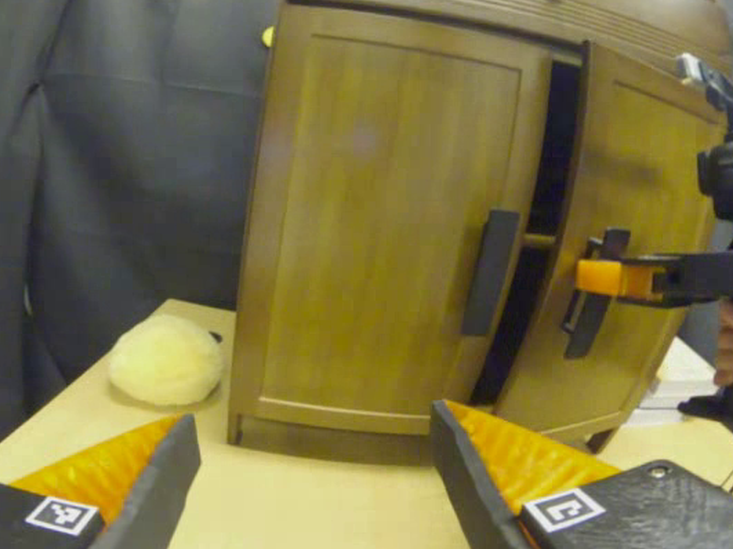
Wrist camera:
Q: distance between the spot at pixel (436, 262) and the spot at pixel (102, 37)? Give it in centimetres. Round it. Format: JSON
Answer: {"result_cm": 118}
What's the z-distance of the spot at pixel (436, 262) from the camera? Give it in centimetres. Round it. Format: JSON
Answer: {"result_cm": 51}
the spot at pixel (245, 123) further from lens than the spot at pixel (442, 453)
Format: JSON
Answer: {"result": true}
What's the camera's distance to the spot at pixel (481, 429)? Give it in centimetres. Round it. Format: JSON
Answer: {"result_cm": 14}
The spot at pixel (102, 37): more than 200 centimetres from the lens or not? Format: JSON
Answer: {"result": false}
